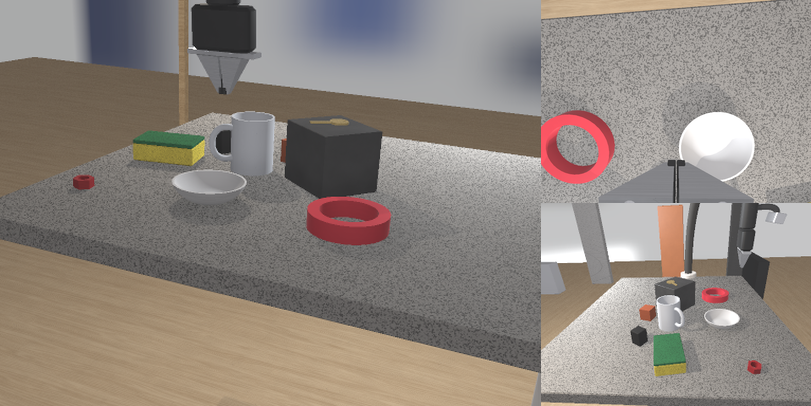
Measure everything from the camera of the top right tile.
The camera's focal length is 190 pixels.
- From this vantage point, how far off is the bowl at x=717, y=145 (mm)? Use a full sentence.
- The range from the camera to the bowl at x=717, y=145 is 290 mm.
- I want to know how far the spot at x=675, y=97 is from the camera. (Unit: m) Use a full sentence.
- The estimated depth of the spot at x=675, y=97 from the camera is 0.281 m.
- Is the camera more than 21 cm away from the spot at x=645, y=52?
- yes
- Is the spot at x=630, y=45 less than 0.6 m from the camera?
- yes
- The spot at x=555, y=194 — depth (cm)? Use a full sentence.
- The spot at x=555, y=194 is at a depth of 31.9 cm.
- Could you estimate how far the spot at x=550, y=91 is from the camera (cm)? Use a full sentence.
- The spot at x=550, y=91 appears at a camera distance of 28.4 cm.
